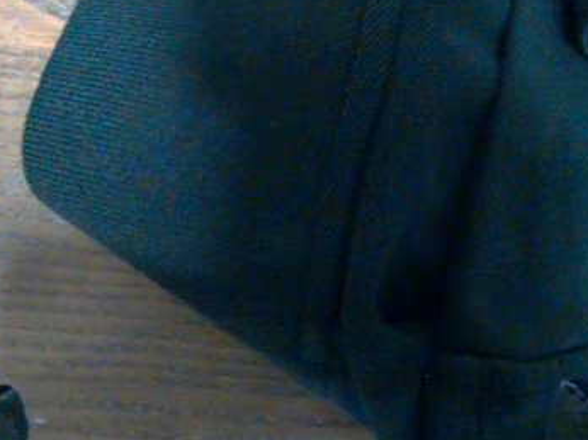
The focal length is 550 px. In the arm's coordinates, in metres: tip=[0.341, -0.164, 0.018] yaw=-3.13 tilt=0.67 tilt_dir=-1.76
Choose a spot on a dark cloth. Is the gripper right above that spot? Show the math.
Dark cloth: pixel (410, 84)
Going straight down, the gripper lands at: (265, 395)
Offset right in the image ≈ 0.025 m
Offset up in the image ≈ 0.063 m
Image right, in the arm's axes = (cos(yaw), sin(yaw)) = (cos(-3.13), sin(-3.13)) = (-1.000, -0.012)
Image up, in the arm's axes = (-sin(yaw), cos(yaw)) = (0.012, -1.000)
Move = offset right × image right + offset up × image up = 0.025 × (-1.000, -0.012) + 0.063 × (0.012, -1.000) = (-0.024, -0.063) m
Goal = tip + move = (0.341, -0.164) + (-0.024, -0.063) = (0.317, -0.227) m
Length of the move = √((-0.024)² + (-0.063)²) = 0.067 m
Lined up (within 0.02 m)? 0.067 ≥ 0.02, so no
